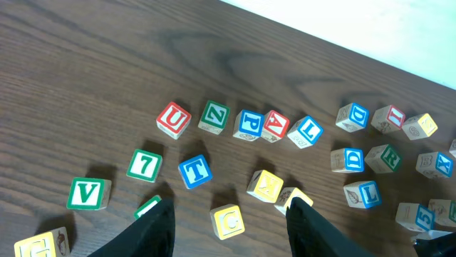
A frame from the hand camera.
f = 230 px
> From the camera's view, which side of the green-lettered block seen at [143, 170] should you push, right or left, to slide it away from the yellow block seen at [37, 246]? Answer in JSON.
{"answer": "left"}
> Trimming the picture from its left side, which would disappear sooner: the small wooden cube seen at [415, 217] or the green-lettered block seen at [143, 170]? Answer in JSON.
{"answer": "the green-lettered block"}
> Coming at the yellow-faced cube seen at [225, 214] from the same side as the yellow block seen at [37, 246]: is that the left or right in the camera image? Answer in JSON.
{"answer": "left"}
> Would shoving the small wooden cube seen at [415, 217] rightward bring it closer to the middle of the picture? Answer in JSON.
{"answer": "no"}
> Towing the yellow block seen at [37, 246] and the small wooden cube seen at [415, 217] away from the lens together, is the yellow block seen at [37, 246] the trailing one? Answer in JSON.
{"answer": "yes"}
